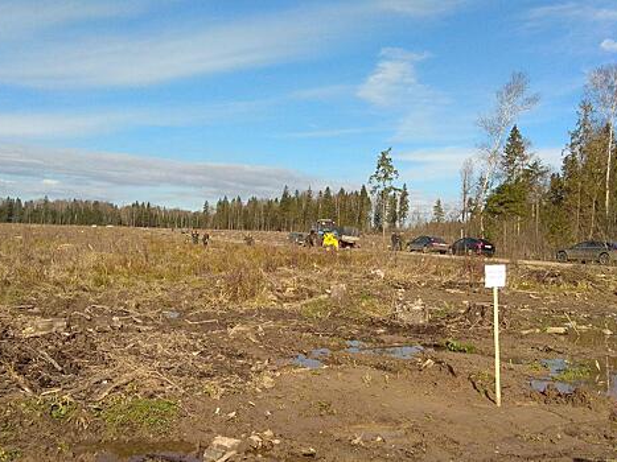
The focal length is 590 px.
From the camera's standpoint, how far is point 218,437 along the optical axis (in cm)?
617

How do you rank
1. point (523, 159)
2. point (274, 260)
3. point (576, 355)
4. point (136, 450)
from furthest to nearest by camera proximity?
point (523, 159) → point (274, 260) → point (576, 355) → point (136, 450)

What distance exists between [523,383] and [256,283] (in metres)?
9.64

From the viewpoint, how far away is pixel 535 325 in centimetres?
1447

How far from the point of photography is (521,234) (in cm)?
4416

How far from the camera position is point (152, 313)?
1442 cm

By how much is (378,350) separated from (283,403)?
4.17 meters

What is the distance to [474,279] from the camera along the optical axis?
23397 mm

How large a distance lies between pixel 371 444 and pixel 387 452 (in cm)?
24

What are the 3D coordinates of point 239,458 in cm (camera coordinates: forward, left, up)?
(580, 66, -220)

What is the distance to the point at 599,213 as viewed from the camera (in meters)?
42.8

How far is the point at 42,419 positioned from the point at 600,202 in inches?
1767

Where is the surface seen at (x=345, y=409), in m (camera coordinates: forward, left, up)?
(7.29, -0.46, -2.20)

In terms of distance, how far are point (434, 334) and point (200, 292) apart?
25.4 ft

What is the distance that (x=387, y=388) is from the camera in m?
8.16

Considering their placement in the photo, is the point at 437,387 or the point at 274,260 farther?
the point at 274,260

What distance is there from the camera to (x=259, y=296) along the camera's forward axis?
1657 cm

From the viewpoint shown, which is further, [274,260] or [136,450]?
[274,260]

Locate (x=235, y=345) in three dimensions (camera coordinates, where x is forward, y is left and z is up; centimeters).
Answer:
(1085, 130, -207)

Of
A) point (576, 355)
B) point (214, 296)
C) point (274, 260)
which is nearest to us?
point (576, 355)

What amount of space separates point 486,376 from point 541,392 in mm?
847

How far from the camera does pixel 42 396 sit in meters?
7.07

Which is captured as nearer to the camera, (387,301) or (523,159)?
(387,301)
